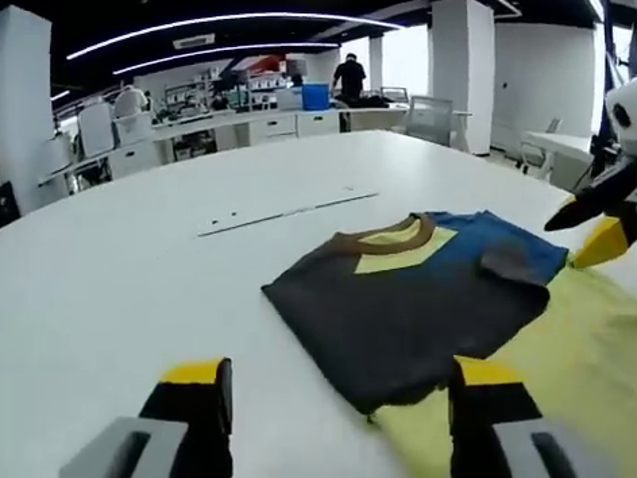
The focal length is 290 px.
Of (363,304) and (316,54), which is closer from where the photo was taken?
(363,304)

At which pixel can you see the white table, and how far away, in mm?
(95, 276), 294 mm

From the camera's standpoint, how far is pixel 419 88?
4852 mm

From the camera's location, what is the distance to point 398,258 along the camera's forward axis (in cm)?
29.2

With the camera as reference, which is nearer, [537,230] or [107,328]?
[107,328]

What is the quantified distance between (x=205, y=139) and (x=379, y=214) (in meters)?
4.829

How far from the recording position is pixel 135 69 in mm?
4885

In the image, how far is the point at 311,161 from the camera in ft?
2.220

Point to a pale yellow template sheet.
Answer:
(594, 357)

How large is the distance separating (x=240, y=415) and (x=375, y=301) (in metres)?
0.141

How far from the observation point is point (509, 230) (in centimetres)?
32.3

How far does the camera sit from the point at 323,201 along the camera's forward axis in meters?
0.444

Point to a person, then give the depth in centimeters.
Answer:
(351, 76), 423.6 centimeters

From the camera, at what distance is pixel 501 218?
36.9cm

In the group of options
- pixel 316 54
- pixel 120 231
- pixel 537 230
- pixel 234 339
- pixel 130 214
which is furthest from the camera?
pixel 316 54

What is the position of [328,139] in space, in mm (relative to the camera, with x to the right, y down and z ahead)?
(32, -335, 923)

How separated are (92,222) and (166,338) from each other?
44.9 centimetres

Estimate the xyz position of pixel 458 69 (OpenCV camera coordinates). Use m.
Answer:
(2.174, -2.719, 3.550)

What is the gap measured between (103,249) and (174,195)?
0.697 feet

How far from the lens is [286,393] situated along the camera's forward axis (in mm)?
166
